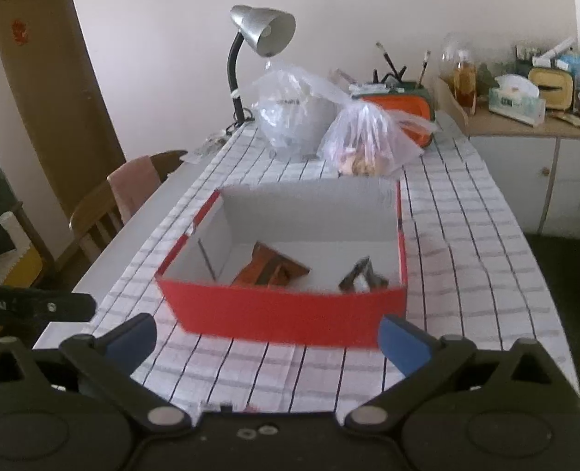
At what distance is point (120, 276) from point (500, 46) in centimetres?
120.8

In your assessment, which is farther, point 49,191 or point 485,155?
point 49,191

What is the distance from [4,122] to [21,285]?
3.251 feet

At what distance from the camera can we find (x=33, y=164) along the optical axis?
5.606 ft

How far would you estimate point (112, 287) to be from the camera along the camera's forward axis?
52.7 cm

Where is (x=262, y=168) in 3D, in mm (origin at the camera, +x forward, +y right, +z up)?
(790, -64, 155)

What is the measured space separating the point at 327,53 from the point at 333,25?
0.097 m

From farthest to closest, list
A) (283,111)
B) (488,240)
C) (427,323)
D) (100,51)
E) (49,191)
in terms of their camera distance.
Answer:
(49,191)
(100,51)
(283,111)
(488,240)
(427,323)

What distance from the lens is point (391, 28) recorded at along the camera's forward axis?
2.875 feet

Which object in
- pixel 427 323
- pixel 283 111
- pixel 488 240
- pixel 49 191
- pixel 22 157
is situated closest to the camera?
pixel 427 323

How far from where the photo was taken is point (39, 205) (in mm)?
1760

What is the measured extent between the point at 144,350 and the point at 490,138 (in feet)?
2.837

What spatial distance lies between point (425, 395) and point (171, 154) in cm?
101.4

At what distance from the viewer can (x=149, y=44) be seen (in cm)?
101.0

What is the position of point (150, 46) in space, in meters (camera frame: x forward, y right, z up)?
(1.013, -0.482, 0.670)

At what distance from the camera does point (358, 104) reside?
1.991 feet

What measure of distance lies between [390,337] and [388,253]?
0.380 m

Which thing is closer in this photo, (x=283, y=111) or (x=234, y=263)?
(x=234, y=263)

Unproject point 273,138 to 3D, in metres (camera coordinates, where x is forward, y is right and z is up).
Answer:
(0.778, -0.036, 0.225)

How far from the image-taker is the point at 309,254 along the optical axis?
1.673 feet

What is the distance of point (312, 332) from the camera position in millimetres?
353

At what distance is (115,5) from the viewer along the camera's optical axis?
918 mm

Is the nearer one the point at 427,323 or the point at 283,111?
the point at 427,323
